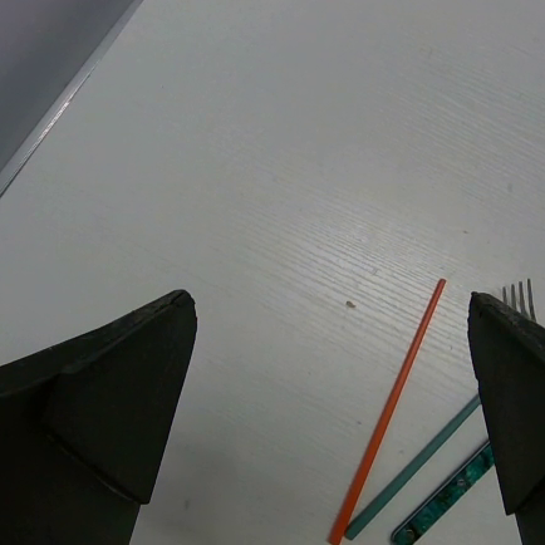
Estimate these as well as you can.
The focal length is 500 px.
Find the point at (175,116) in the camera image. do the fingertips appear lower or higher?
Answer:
lower
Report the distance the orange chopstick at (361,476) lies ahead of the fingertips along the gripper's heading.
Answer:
0.006 m
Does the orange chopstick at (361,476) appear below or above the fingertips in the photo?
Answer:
below
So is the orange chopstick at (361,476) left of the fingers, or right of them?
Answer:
right
